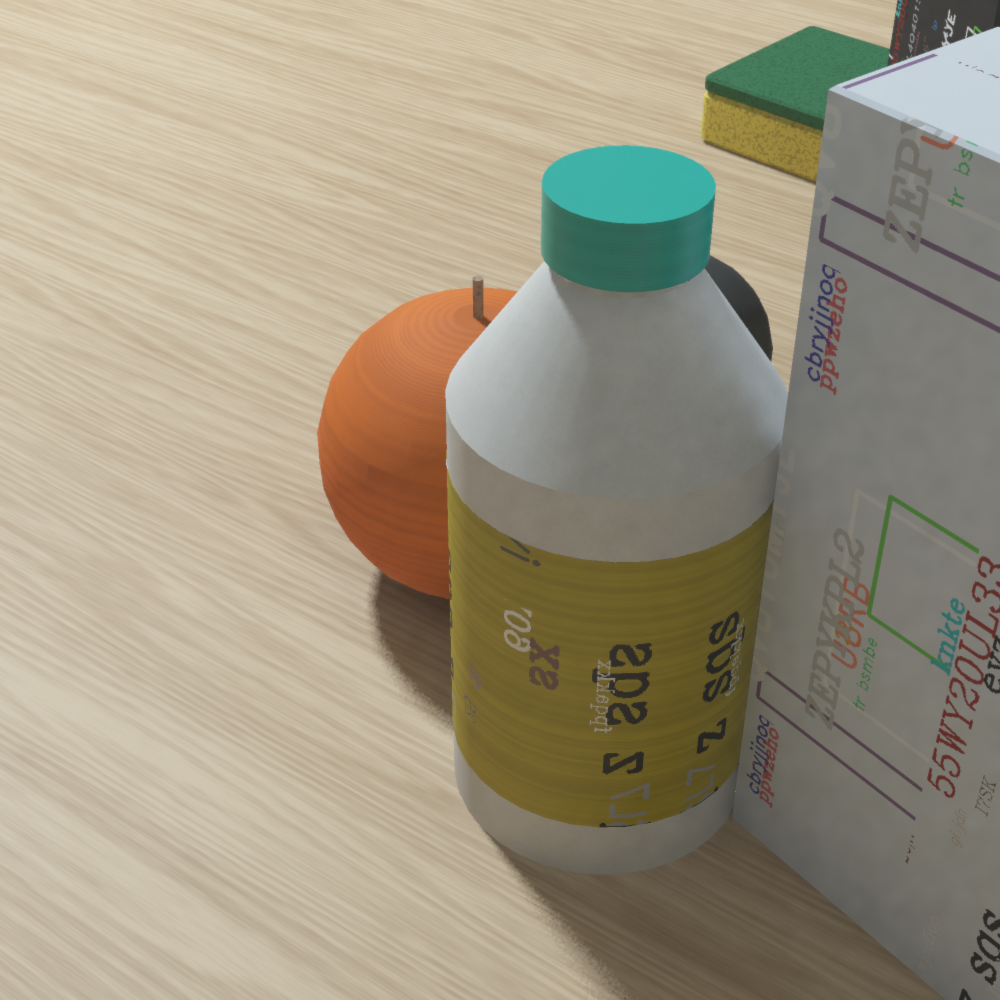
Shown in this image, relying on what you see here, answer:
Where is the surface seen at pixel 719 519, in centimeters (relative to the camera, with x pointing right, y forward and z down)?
(3.9, 28.5, 0.3)

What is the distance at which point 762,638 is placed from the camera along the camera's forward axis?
31.5 cm

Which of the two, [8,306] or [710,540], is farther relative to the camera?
[8,306]

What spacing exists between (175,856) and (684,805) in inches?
4.28

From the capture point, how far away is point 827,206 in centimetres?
25.7

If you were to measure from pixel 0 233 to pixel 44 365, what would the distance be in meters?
0.093

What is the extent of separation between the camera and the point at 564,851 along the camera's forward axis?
1.097 feet

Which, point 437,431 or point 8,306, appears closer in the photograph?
point 437,431

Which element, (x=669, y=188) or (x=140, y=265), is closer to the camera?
(x=669, y=188)

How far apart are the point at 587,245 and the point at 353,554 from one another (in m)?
0.172

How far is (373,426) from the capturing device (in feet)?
1.201

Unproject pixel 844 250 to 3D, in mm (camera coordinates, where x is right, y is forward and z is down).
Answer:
(55, 257, -40)

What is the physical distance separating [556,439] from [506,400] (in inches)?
0.50

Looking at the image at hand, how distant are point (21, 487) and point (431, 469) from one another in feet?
0.475

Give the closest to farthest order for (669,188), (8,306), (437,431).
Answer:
(669,188) → (437,431) → (8,306)

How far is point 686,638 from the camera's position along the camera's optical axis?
300 millimetres

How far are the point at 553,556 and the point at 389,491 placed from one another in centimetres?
8.7

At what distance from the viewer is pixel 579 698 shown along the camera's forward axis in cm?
30.6

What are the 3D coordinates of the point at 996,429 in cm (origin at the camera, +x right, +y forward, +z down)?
(7.6, 24.6, -1.1)

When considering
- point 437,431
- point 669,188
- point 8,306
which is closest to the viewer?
point 669,188

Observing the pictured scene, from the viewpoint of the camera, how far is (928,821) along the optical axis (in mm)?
295

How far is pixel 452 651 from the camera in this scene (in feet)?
1.097

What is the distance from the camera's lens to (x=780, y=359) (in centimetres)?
49.7
